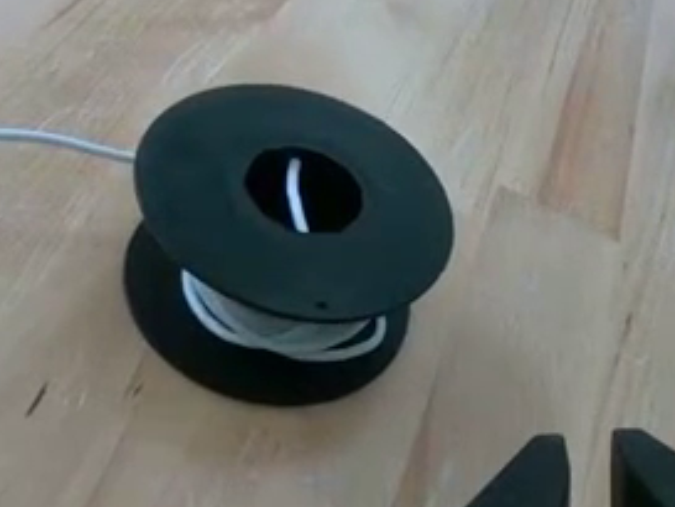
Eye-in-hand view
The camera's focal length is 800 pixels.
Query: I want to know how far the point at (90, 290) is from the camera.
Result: Looks like 18.7 cm.
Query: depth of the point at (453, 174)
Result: The depth is 24.7 cm.
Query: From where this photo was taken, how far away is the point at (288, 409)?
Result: Estimated at 17.8 cm.
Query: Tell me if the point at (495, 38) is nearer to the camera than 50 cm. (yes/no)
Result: yes
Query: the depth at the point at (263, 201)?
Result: About 17.4 cm from the camera.
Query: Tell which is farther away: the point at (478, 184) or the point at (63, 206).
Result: The point at (478, 184), by depth.
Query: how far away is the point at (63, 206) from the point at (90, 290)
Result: Around 2.5 cm.
